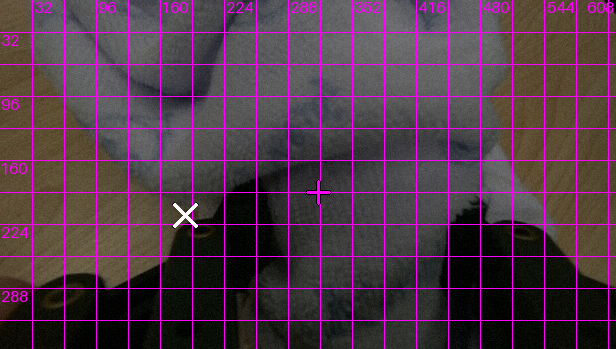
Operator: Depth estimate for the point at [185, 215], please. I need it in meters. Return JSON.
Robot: {"answer_m": 0.136}
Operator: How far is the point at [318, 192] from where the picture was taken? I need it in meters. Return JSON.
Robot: {"answer_m": 0.073}
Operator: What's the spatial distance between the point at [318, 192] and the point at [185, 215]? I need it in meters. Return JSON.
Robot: {"answer_m": 0.085}
